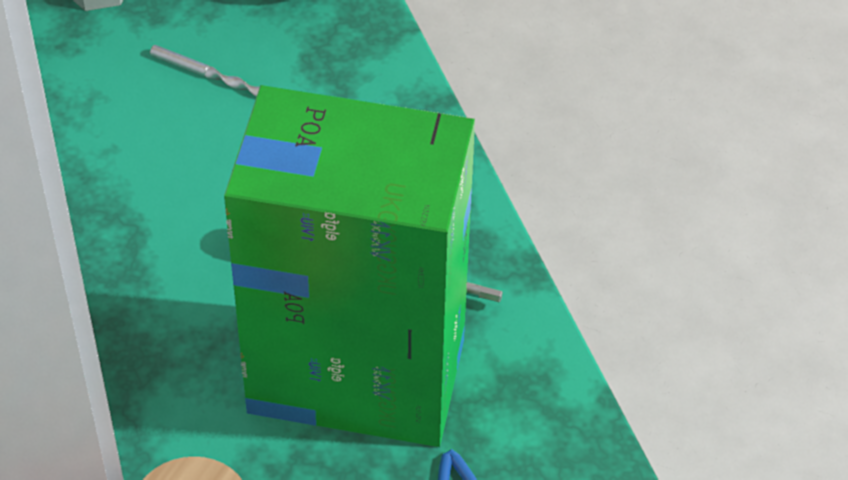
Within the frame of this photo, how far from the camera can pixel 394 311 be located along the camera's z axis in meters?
0.82

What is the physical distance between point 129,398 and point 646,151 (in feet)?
4.47

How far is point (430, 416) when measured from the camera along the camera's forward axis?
2.896 ft

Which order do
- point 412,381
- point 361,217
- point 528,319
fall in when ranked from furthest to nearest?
1. point 528,319
2. point 412,381
3. point 361,217

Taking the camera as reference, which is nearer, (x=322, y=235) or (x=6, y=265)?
(x=6, y=265)

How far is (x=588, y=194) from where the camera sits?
2.18 m

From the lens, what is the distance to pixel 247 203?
0.79 m

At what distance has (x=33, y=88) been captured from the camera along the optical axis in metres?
0.63

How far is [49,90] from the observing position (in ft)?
3.37

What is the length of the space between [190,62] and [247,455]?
232 millimetres

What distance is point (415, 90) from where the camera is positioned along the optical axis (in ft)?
3.38

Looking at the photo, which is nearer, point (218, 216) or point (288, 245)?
point (288, 245)

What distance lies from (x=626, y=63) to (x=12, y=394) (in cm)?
161.5

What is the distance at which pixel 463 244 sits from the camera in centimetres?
85.2

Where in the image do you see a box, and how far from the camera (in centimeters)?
[350, 262], 80.4 centimeters

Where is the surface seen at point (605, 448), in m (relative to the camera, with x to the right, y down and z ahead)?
(0.081, 0.093, 0.903)

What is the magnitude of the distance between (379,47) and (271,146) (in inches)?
10.17

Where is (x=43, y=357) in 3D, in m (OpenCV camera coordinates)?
(-0.138, 0.042, 0.732)
